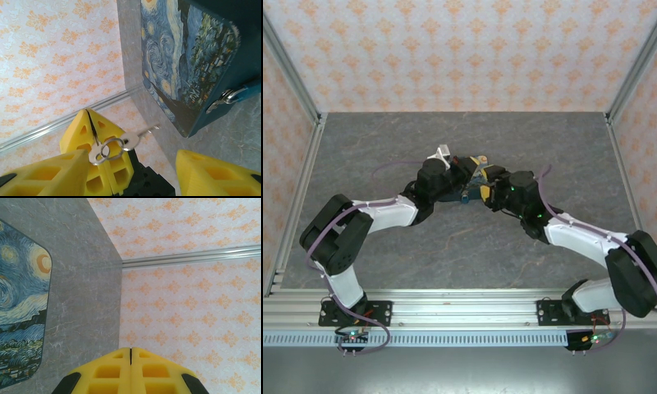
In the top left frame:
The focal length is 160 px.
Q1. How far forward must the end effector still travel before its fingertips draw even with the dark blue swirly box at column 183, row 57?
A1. 8.6 cm more.

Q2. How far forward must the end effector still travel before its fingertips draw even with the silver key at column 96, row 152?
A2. 1.3 cm more.

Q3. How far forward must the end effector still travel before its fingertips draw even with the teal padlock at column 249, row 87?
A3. 8.0 cm more.

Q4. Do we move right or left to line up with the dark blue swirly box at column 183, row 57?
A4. Hmm, right.

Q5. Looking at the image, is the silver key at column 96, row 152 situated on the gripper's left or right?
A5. left

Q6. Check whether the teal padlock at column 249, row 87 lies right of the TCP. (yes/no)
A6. yes

